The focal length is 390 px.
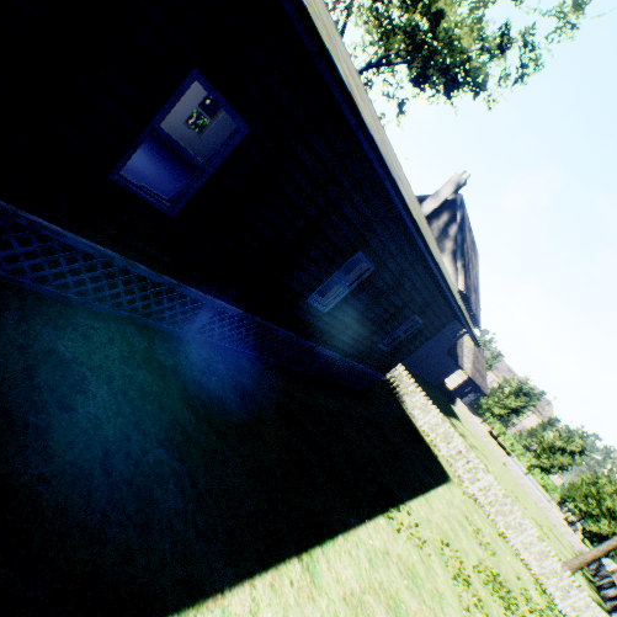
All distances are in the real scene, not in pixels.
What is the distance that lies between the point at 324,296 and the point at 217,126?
817 centimetres

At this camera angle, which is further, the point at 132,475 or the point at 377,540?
the point at 377,540

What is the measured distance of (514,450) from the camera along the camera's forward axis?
6937cm

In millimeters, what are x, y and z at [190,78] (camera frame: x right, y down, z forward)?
(-1309, -2519, 4418)

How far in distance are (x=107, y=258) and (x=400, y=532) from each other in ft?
28.0

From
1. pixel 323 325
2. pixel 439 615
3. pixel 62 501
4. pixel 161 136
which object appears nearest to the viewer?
pixel 62 501

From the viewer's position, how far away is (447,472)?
58.0ft

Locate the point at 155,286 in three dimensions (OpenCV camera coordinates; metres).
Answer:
(-3.25, -0.46, 8.21)

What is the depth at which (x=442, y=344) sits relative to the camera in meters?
34.7

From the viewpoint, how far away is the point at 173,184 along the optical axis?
11378 millimetres

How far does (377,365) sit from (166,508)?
10.9m

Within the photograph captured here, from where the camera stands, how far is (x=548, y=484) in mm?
65199

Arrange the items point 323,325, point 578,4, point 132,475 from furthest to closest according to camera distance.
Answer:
point 578,4 → point 323,325 → point 132,475

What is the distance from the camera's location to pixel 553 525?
37.3 metres

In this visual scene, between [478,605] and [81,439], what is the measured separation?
1041cm

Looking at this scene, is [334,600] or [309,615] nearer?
[309,615]

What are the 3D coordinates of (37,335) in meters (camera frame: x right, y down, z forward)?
(-3.37, 0.34, 4.69)

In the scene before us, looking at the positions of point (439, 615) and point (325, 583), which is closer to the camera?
point (325, 583)

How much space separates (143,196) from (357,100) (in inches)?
115

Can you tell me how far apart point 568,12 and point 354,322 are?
21.7 meters

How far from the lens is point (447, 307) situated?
13.9 metres

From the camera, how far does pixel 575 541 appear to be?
123ft

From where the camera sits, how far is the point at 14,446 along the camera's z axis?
349 centimetres
